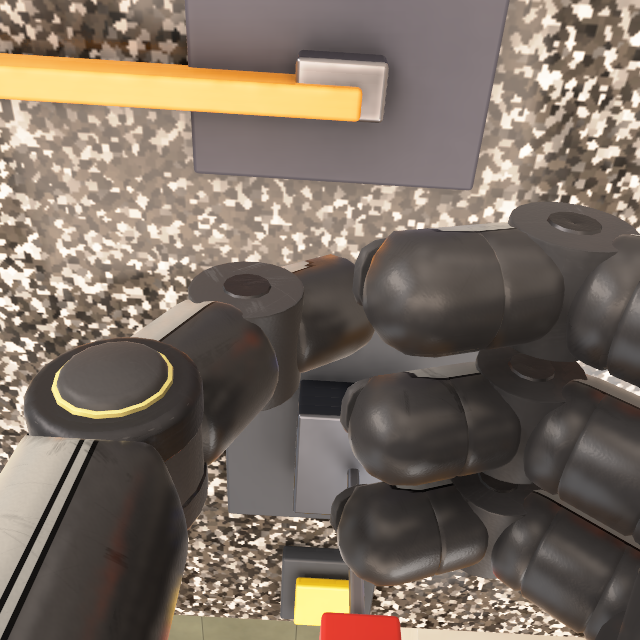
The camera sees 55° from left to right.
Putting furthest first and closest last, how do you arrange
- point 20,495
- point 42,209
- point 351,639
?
point 42,209 → point 351,639 → point 20,495

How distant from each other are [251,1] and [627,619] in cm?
22.3

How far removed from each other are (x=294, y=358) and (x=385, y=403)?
34 mm

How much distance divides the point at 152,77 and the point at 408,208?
0.409 ft

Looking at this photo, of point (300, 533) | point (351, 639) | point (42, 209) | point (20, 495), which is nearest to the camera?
point (20, 495)

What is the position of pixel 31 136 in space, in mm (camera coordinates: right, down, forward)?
(-127, -81, 271)

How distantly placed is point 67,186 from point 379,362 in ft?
0.559

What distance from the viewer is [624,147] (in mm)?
267

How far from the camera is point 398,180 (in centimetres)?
26.1

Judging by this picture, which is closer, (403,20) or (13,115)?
(403,20)

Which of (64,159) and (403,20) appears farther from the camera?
(64,159)

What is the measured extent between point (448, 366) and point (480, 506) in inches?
1.26

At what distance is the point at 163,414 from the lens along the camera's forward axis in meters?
0.097

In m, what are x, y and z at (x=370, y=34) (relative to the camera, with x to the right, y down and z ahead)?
(0.019, -0.108, 0.231)

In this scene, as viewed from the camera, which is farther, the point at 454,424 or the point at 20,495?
the point at 454,424

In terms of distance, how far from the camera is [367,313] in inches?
3.97

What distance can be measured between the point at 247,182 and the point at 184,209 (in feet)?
0.109

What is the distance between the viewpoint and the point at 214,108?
0.228 meters

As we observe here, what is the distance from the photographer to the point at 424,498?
5.13 inches

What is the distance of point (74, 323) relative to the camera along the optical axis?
1.061 feet

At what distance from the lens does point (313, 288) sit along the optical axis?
14.0cm

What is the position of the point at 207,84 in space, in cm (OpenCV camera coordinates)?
(-4.1, -8.6, 22.3)

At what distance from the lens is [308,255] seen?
11.77 inches
